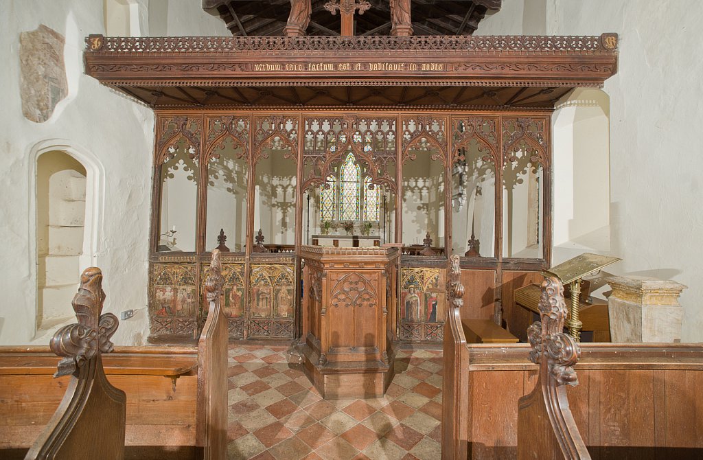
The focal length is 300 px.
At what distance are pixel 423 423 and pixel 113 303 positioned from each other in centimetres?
412

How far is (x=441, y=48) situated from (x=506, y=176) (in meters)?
2.91

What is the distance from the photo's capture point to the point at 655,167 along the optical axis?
298 centimetres

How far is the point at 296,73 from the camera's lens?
3.92 metres

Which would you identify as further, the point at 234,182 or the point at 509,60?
the point at 234,182

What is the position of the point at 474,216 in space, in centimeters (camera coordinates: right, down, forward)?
(287, -31, 707)

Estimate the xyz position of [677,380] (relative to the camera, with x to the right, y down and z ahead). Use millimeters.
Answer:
(1749, 809, 1620)

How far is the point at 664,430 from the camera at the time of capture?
5.32 feet

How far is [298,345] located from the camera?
141 inches

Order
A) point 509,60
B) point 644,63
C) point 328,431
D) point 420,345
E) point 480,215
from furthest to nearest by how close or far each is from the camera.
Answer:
point 480,215 → point 420,345 → point 509,60 → point 644,63 → point 328,431

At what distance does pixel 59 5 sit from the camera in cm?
332

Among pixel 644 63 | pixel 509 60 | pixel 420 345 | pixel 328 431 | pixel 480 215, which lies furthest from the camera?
pixel 480 215

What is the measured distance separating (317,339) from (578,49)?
4.66 metres

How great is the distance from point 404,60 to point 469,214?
4481 mm

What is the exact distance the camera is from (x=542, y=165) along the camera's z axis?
4.62 m

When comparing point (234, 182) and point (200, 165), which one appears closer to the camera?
point (200, 165)

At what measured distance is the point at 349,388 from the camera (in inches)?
117

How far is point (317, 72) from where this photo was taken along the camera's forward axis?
389 cm

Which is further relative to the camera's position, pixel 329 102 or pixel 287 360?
pixel 329 102

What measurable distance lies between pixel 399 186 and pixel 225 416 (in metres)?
3.68

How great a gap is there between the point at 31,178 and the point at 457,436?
4.33 metres

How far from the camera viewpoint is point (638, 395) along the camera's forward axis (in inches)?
64.0

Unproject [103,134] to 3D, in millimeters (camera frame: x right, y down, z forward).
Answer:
(-3162, -1220, 3844)
